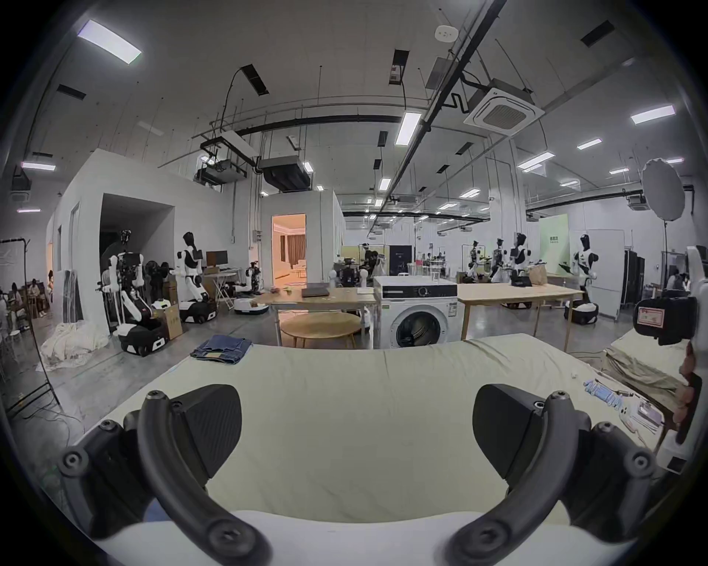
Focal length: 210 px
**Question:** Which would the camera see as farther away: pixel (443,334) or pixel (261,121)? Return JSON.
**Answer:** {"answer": "pixel (261,121)"}

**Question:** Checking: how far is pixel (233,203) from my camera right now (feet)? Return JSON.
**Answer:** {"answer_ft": 17.4}

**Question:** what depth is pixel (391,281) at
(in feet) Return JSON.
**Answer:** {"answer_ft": 5.1}

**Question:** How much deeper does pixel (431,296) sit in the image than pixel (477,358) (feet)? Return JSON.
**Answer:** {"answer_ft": 1.9}

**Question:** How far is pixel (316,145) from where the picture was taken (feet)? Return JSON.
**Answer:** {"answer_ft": 21.4}

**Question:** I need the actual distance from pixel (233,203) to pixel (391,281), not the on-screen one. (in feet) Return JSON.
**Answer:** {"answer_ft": 19.3}

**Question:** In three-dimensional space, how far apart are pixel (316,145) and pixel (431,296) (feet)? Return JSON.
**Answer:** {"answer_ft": 24.5}

